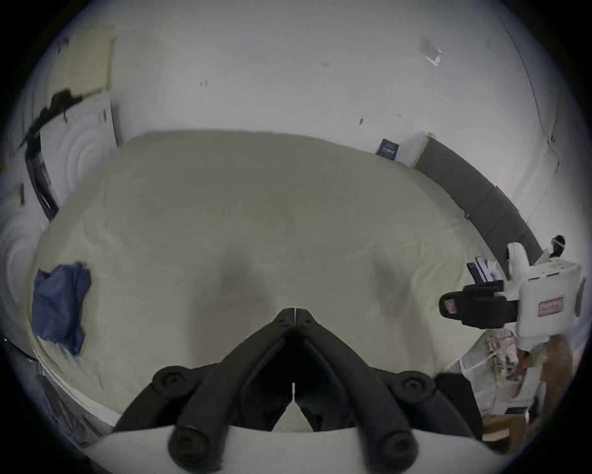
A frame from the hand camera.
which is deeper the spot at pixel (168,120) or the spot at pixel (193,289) the spot at pixel (168,120)
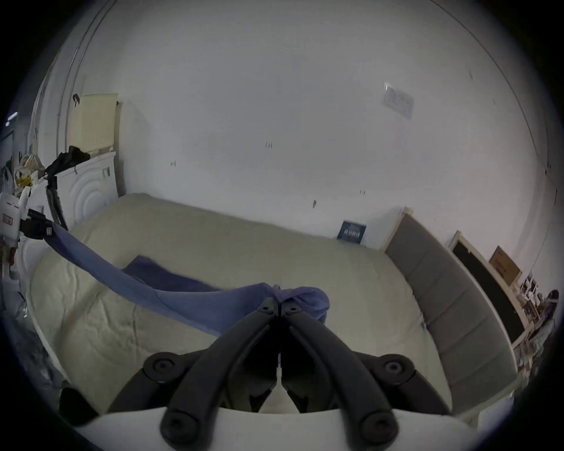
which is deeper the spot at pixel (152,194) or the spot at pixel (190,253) the spot at pixel (152,194)
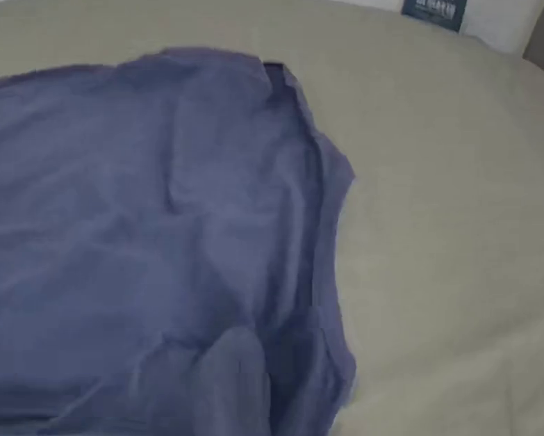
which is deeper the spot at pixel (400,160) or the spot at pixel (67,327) the spot at pixel (400,160)
